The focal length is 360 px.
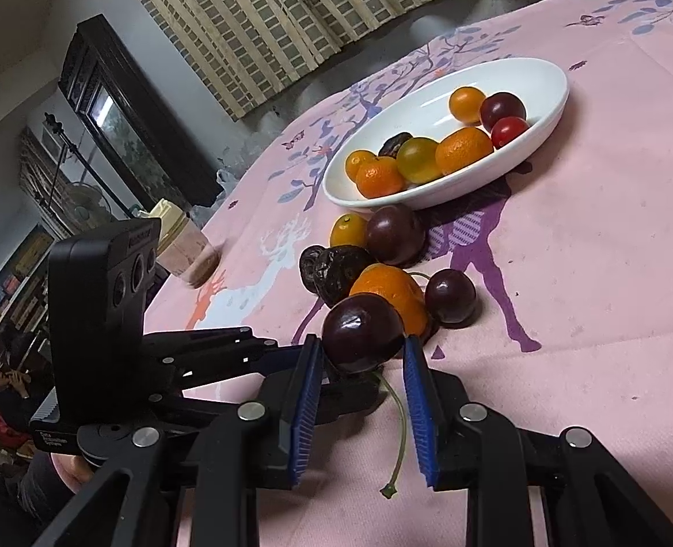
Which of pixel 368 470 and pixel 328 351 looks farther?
pixel 368 470

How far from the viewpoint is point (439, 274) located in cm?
17.6

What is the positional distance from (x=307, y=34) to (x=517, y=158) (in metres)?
1.01

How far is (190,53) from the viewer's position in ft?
3.98

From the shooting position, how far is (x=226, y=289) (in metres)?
0.41

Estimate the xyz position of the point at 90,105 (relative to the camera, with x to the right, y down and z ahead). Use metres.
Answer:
(-1.420, -0.918, 1.484)

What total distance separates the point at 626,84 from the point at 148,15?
5.933 ft

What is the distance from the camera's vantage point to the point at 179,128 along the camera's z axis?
1590 mm

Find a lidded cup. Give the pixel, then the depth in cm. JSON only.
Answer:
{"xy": [183, 250], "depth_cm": 46.6}

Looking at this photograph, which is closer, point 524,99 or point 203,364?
point 203,364

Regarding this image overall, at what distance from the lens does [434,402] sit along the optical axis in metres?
0.08

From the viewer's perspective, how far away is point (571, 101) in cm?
23.2

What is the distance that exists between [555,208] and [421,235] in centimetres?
9.1

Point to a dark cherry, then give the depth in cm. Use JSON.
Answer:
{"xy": [361, 333], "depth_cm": 11.6}

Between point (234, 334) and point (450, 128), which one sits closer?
point (234, 334)

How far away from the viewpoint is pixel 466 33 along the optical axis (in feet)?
1.79

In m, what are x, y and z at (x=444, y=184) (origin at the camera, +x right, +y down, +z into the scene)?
(0.068, -0.056, 0.212)

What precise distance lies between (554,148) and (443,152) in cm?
8.8

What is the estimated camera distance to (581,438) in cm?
6.0
